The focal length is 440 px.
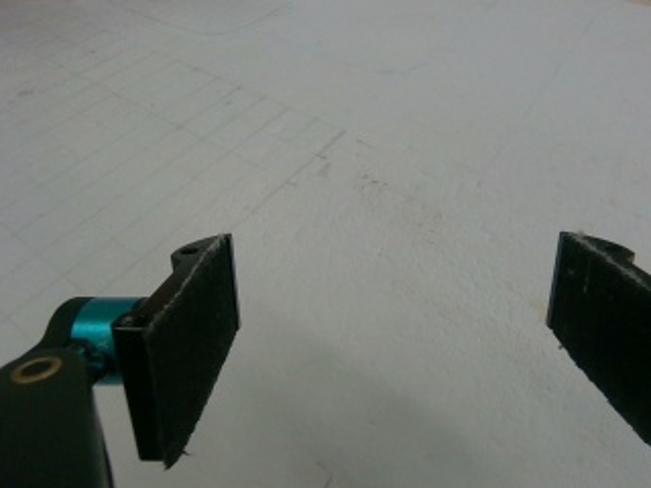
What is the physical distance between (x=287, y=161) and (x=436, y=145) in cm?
7.7

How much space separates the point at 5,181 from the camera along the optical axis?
0.739 ft

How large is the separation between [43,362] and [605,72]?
12.61 inches

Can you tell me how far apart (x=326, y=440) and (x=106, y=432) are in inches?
2.75

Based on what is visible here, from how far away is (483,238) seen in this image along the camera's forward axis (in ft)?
0.611

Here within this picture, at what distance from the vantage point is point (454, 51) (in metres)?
0.288

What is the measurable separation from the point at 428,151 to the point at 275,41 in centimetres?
15.0

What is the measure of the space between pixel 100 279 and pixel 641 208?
0.237 m

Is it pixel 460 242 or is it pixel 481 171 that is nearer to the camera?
pixel 460 242

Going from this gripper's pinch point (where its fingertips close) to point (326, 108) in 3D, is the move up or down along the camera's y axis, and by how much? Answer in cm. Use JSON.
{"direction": "up", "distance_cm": 8.4}

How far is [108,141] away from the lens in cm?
24.2

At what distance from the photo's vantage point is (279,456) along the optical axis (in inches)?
5.37

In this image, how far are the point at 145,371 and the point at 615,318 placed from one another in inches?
3.18

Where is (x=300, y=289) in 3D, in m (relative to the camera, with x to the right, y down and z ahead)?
(-0.010, 0.018, 0.175)

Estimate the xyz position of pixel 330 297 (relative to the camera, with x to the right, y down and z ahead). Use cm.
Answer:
(0.2, 2.1, 17.2)

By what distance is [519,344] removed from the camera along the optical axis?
0.155 m

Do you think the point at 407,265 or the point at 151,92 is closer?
the point at 407,265

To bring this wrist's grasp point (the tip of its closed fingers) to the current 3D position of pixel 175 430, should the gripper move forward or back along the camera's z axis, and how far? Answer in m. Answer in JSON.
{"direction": "back", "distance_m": 0.039}

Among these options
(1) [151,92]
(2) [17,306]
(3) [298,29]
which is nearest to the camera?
(2) [17,306]

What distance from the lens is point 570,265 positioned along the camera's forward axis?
92mm

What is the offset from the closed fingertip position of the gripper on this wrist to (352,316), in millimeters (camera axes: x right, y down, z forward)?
(-4, 21, 55)

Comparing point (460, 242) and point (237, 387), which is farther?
point (460, 242)

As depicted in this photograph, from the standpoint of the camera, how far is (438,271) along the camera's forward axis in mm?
177

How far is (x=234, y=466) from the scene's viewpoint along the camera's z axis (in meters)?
0.135

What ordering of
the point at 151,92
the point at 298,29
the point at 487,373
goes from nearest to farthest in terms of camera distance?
the point at 487,373, the point at 151,92, the point at 298,29

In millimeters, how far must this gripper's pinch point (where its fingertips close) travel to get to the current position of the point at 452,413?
63

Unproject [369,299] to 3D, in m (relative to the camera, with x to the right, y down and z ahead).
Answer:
(0.017, 0.022, 0.170)
